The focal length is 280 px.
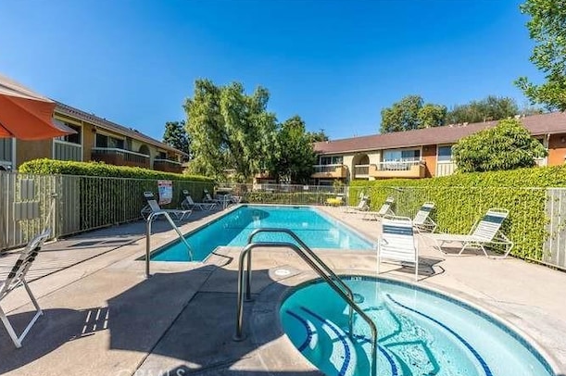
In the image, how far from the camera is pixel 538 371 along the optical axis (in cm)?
293

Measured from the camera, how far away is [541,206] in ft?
21.7

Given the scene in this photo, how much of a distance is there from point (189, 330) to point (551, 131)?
86.1 feet

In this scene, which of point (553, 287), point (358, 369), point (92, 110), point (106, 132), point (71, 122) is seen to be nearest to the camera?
point (358, 369)

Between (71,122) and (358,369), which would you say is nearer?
(358,369)

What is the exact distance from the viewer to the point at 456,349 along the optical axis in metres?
3.58

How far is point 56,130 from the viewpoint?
336cm

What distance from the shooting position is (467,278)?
5.44 meters

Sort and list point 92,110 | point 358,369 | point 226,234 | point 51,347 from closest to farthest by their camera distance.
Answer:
point 51,347, point 358,369, point 226,234, point 92,110

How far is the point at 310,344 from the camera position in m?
3.57

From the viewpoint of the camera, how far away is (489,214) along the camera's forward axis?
25.6ft

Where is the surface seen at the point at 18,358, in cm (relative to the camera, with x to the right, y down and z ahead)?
(-241, 155, 251)

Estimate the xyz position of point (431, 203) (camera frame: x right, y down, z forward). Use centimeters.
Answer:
(614, 63, 1149)

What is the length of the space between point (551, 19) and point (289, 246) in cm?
1325

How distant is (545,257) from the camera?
253 inches

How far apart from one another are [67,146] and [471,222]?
767 inches

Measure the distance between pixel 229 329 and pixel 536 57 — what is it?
44.6 feet

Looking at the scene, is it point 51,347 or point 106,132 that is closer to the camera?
point 51,347

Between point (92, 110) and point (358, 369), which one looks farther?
point (92, 110)

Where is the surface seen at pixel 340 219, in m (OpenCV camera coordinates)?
(3.21, 1.73, 15.50)

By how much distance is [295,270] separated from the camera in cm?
537

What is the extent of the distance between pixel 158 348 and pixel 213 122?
89.3 ft

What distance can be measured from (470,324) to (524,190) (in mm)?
5118
